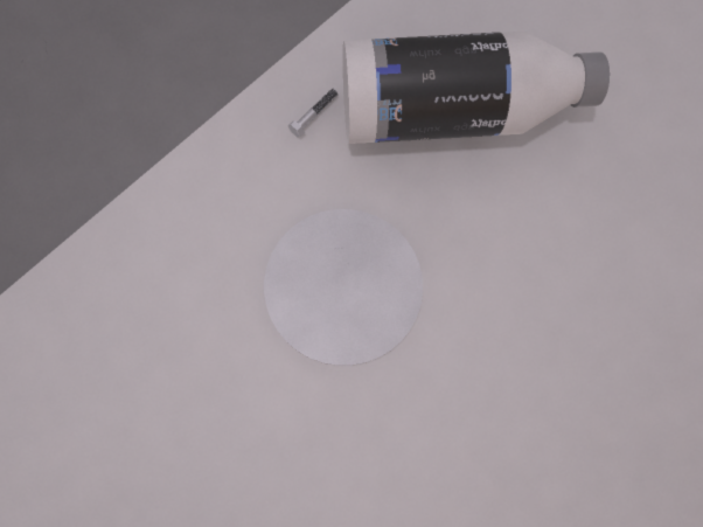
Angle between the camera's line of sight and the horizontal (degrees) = 77
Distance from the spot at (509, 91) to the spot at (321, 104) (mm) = 112
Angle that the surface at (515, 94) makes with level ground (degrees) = 39
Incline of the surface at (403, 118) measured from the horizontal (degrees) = 60
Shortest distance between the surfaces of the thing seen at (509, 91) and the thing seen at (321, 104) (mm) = 3
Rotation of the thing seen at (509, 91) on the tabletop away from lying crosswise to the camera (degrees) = 4
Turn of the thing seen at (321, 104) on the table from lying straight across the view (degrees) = 47
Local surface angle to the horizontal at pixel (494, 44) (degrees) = 20
